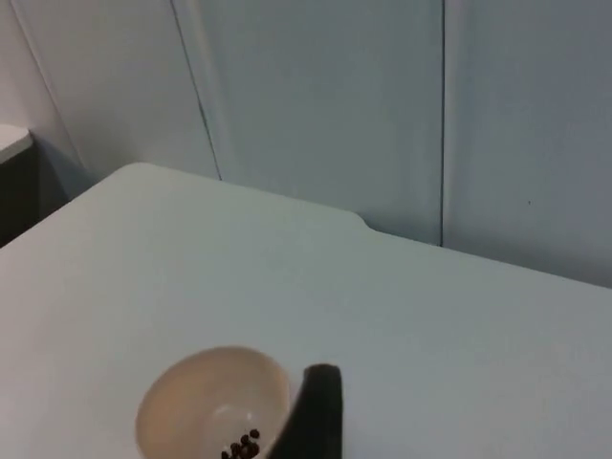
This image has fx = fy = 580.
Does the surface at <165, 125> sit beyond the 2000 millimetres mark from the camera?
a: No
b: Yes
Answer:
a
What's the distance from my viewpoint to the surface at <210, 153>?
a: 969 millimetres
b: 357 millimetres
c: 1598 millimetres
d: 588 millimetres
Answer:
a
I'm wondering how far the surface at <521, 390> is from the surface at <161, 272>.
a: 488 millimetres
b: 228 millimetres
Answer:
a
